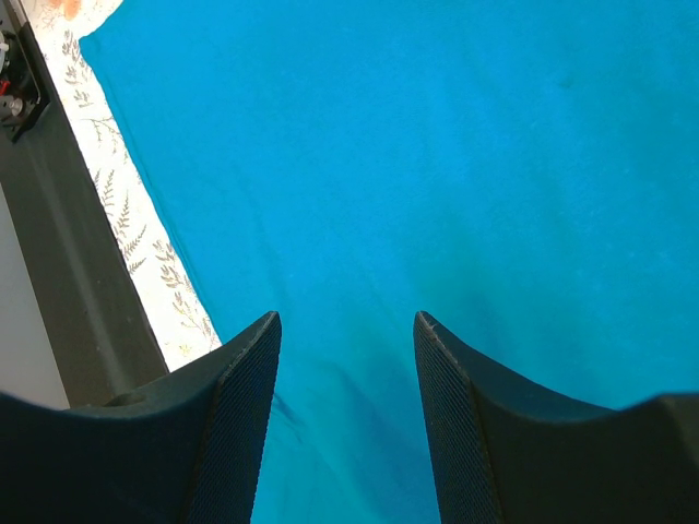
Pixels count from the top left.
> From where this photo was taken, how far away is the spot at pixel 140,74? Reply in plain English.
The camera is 37.2 cm from the spot at pixel 140,74.
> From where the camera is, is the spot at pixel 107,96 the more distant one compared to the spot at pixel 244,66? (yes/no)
Yes.
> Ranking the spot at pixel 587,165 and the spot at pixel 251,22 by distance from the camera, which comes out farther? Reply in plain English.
I'd go with the spot at pixel 251,22.
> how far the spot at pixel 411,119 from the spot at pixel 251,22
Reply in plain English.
roughly 16.1 cm
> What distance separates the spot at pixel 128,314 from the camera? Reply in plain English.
35.1 cm.
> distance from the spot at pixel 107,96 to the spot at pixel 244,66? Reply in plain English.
Straight line: 16.2 cm.
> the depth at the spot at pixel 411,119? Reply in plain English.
It's roughly 25.2 cm from the lens.
